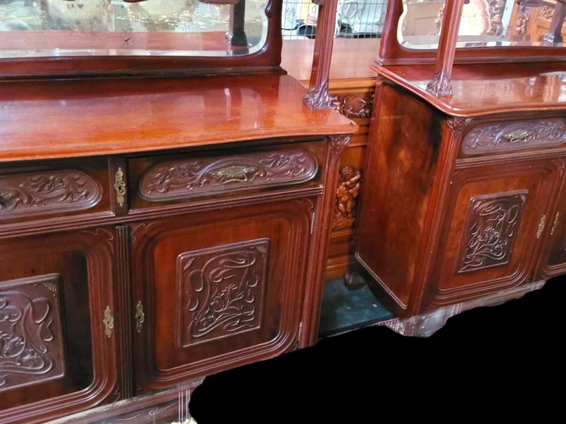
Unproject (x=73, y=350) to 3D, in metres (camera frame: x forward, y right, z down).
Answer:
(1.59, -0.53, 0.35)

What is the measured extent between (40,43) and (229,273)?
0.79 metres

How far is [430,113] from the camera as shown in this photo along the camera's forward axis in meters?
1.83

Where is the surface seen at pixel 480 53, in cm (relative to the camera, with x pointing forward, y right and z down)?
(220, 73, -59)

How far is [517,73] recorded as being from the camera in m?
2.14

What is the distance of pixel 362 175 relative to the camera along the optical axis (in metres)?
2.25

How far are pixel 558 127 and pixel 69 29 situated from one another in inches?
59.5

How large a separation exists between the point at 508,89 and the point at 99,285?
1381 millimetres

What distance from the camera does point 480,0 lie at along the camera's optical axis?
2.29 m

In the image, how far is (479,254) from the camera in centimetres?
210

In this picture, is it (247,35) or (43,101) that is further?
(247,35)

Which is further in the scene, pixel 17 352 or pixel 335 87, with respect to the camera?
pixel 335 87

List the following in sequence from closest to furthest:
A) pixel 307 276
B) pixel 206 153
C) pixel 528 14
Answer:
pixel 206 153 < pixel 307 276 < pixel 528 14

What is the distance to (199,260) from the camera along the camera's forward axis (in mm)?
1621

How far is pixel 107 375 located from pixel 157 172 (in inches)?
23.6

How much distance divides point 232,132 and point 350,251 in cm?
113

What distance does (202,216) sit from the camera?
1.55 metres

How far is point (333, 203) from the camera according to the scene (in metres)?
1.67

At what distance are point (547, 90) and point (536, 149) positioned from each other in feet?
0.71

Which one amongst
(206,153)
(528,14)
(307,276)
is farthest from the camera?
(528,14)

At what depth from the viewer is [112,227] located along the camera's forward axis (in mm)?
1452

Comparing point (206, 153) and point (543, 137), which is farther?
point (543, 137)

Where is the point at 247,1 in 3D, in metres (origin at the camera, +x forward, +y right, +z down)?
(1.83, -0.11, -0.64)
